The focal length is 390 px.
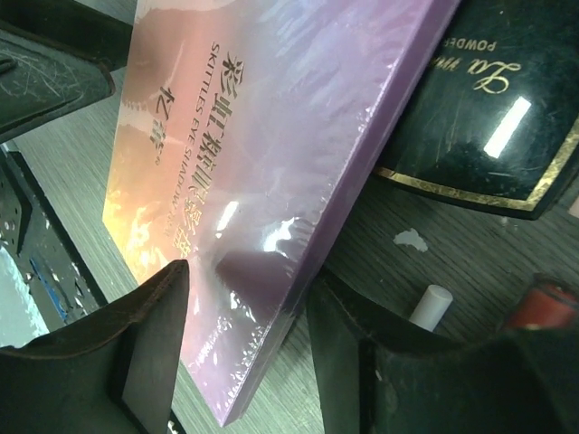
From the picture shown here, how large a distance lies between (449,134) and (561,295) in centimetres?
4.8

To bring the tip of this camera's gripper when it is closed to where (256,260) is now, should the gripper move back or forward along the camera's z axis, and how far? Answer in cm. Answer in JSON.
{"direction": "back", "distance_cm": 1.9}

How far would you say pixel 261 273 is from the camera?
12.8 cm

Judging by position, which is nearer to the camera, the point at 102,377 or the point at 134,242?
the point at 102,377

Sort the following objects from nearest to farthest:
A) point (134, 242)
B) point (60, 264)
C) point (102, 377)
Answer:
point (102, 377)
point (134, 242)
point (60, 264)

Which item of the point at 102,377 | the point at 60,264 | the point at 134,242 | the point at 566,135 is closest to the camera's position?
the point at 102,377

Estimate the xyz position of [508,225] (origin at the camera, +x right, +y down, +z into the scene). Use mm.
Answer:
(60, 2, 113)

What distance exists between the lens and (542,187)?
9.2 centimetres

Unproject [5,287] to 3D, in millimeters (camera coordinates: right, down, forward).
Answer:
(-328, 82, 420)

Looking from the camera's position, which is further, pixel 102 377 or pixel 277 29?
pixel 277 29

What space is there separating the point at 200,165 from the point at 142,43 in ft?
0.23

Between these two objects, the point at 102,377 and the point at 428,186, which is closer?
the point at 102,377

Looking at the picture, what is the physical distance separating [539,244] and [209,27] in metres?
0.12

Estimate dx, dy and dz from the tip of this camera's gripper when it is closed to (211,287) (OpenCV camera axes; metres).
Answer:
(-0.013, 0.007, 0.002)

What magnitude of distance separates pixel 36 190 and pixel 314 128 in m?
0.33

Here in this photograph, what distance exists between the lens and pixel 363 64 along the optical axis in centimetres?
9.5

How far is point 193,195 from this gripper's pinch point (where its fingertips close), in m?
0.04

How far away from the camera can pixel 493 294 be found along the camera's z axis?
11.8 cm

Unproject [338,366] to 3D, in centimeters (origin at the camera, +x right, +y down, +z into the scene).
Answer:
(1.1, 3.5, 9.2)

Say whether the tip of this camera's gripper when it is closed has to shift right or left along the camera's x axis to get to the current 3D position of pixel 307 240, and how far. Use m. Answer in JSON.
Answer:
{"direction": "right", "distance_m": 0.022}

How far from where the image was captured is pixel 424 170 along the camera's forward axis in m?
0.11

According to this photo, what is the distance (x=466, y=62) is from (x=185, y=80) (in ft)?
0.33

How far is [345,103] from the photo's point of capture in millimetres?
100

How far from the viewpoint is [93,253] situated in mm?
275

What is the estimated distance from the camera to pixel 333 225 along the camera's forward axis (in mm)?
114

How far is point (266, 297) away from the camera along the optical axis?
12.7 centimetres

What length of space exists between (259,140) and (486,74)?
6.3cm
